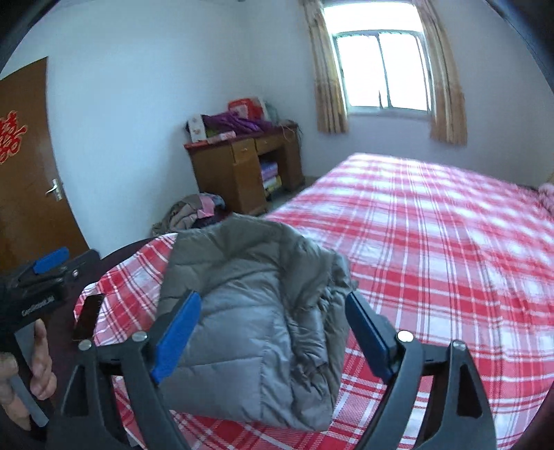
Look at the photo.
Along the camera's viewing axis, the point at (292, 144) is 2.092 metres out.
Of the point at (174, 265) and the point at (306, 414), the more distant from the viewpoint is the point at (174, 265).
The range offset of the point at (210, 196) beyond the point at (447, 293) is 1.435 metres.
By my estimate, the point at (248, 279) is 0.319 metres from the camera.
